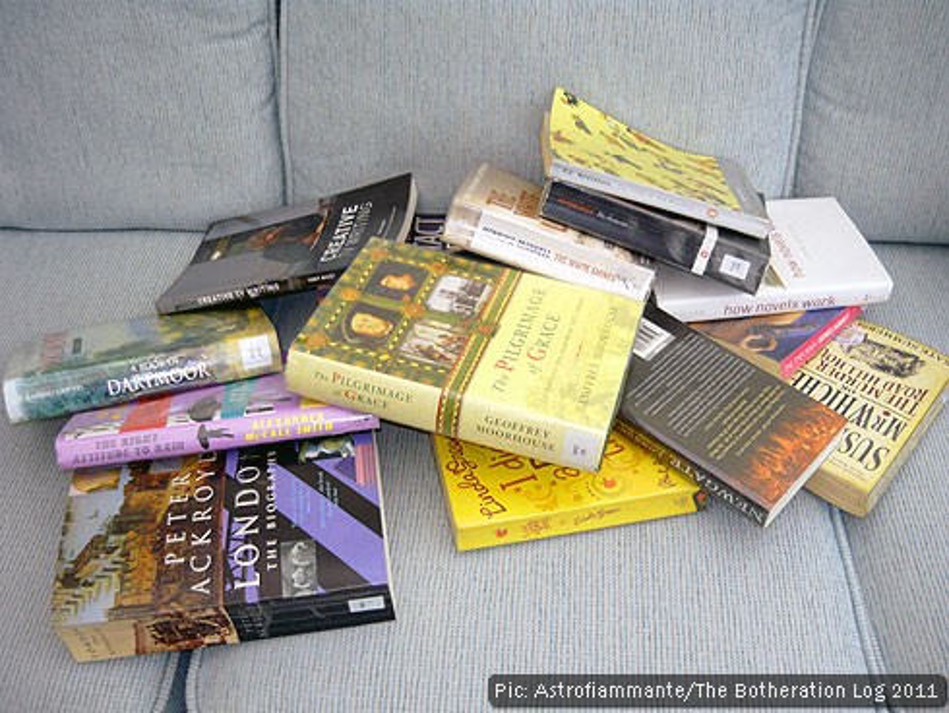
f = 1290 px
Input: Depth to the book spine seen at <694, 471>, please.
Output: Somewhere near 79.9 cm.
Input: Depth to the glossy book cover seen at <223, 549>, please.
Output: Somewhere near 77.9 cm.
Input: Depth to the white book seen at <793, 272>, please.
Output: Somewhere near 91.1 cm.
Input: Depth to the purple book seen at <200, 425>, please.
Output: Somewhere near 81.5 cm.
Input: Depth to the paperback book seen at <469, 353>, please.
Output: Somewhere near 81.5 cm.
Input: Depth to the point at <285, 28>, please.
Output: Somewhere near 94.8 cm.
